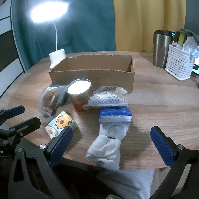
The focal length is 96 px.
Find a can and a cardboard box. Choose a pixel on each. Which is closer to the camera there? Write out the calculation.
Can: at (81, 96), depth ≈ 18.4 cm
Cardboard box: at (94, 74), depth ≈ 23.2 cm
Comparison: 18.4 < 23.2
Closer: can
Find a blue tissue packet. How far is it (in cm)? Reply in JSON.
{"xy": [116, 116], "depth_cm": 15.3}
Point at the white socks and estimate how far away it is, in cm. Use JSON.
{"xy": [108, 146], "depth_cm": 13.3}
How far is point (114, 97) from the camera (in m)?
0.182
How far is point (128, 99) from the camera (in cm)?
24.4
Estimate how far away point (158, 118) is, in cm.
19.6
